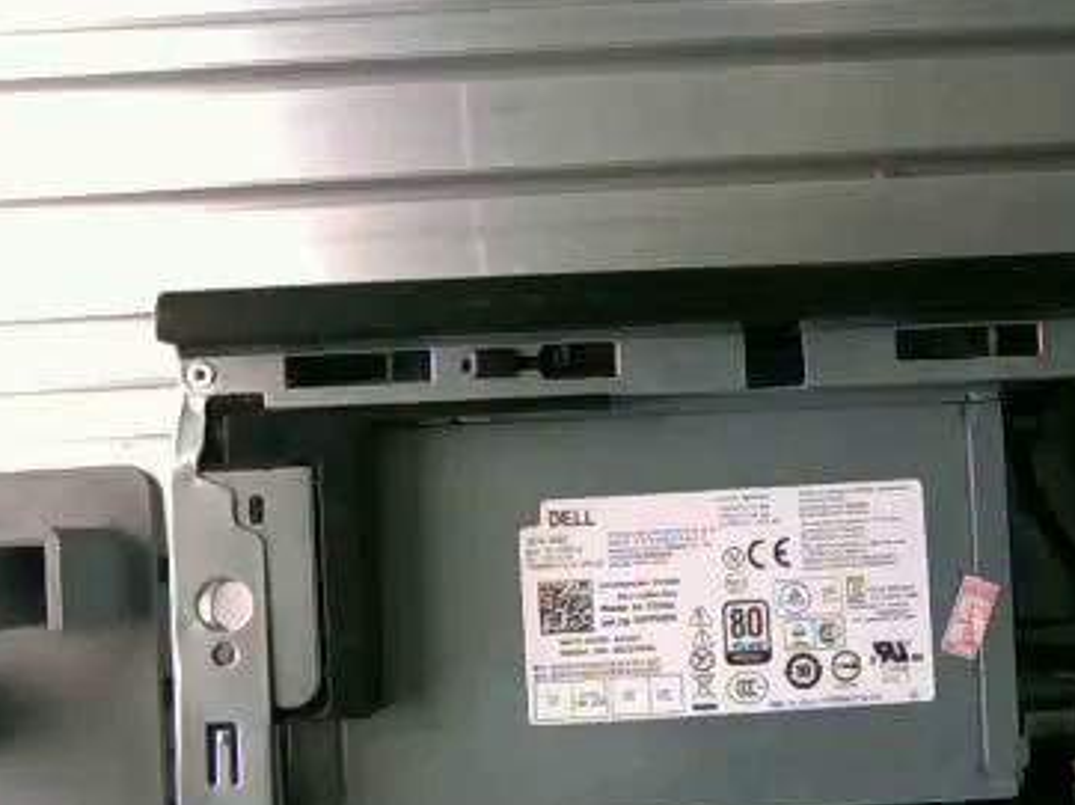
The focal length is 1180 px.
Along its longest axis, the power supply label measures 7.7 centimetres.
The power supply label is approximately 4.2 centimetres in width.
